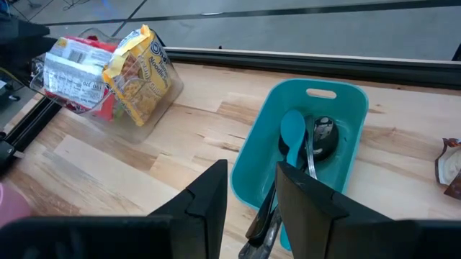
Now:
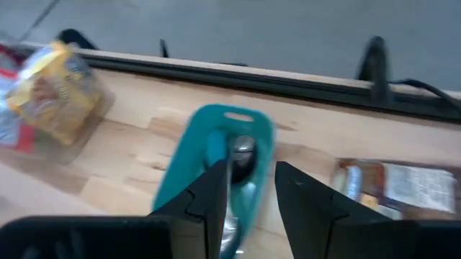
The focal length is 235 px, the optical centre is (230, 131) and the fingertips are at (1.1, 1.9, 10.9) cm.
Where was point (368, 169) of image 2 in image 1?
out of view
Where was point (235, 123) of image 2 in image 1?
[316, 102]
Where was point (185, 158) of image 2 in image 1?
[258, 139]
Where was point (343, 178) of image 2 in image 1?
[455, 161]
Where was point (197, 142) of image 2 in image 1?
[272, 123]
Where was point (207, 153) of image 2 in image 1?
[282, 134]
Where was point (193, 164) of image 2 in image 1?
[266, 145]
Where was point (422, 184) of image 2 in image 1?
out of view
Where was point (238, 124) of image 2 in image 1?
[319, 102]
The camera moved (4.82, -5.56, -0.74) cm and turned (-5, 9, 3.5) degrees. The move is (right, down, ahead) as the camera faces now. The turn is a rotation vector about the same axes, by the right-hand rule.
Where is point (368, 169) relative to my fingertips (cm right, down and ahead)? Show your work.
Same point in image 1: out of view, so can't triangulate
Depth ≈ 24.3 cm
Right of the camera ≈ 14.4 cm
Down from the camera ≈ 4.1 cm
From the fingertips = (right, down, depth) - fingertips = (14.4, 4.1, 24.3) - (1.1, 1.9, 10.9) = (13.3, 2.2, 13.4) cm
Would the fingertips close on that exact spot? no
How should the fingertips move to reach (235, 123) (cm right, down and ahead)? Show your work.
Same point in image 1: (316, 102)
Lens distortion: small
Corrected for the turn = (316, 102) rotated by (5, -9, -3.5) degrees = (275, 79)
Disparity in y = 79 - 123 = -44 px
Pixels from centre = 79 - 131 = -52 px
Depth = (focal length × move down - pixels from centre × move ahead) / disparity = (235 × (-5.56) - (-52) × (-0.74)) / (-44) = (-1306.6 - 38.48) / (-44) = -1345.08 / (-44) = 30.6 cm
Right of the camera = (x - centre x) × depth / focal length = (235 - 230) × 30.6 / 235 = 0.7 cm
Down from the camera = (y - centre y) × depth / focal length = (123 - 131) × 30.6 / 235 = -1.0 cm
From the fingertips = (right, down, depth) - fingertips = (0.7, -1.0, 30.6) - (1.1, 1.9, 10.9) = (-0.4, -2.9, 19.7) cm
Would the fingertips close on that exact spot? no
